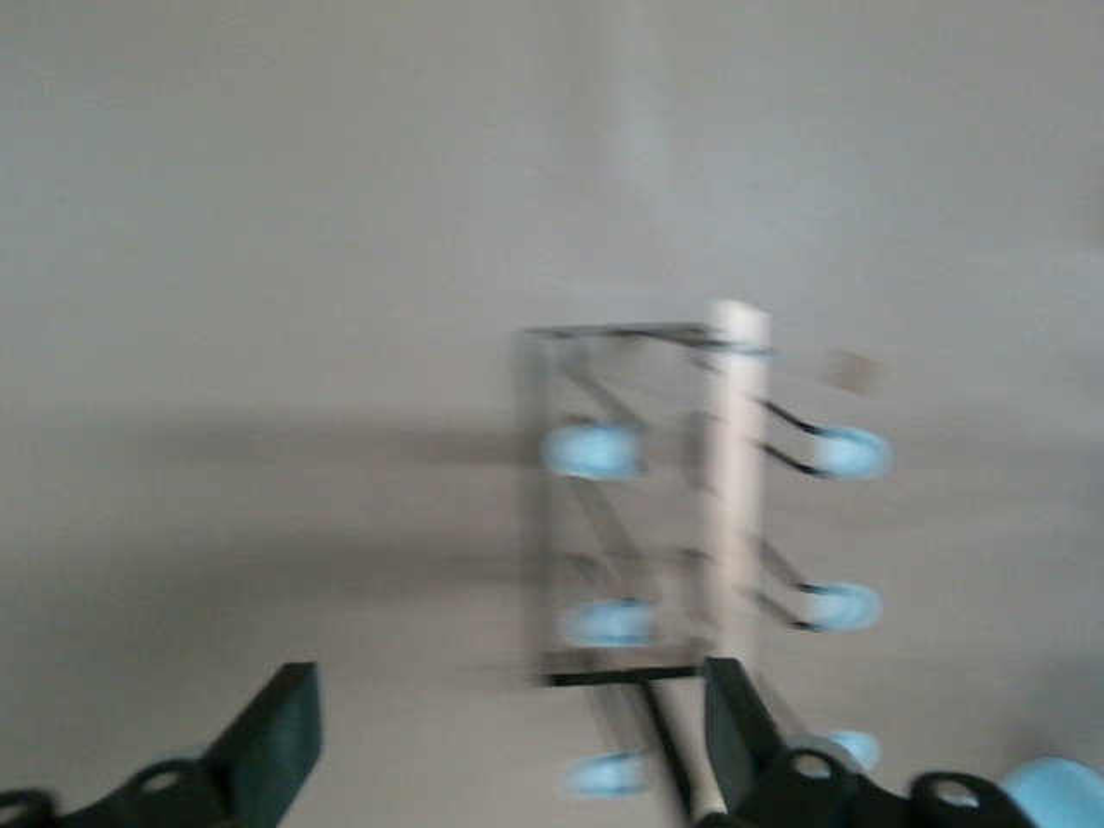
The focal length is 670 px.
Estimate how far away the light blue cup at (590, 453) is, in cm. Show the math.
Physical span ≈ 2.1 cm
Edges: (590, 425), (590, 478)
Apparent span = 478 - 425 = 53 px
Depth = focal length * physical span / apparent span = 670 * 2.1 / 53 = 26.5 cm
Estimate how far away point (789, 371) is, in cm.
41.8
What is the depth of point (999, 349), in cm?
42.6
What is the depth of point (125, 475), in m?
0.40
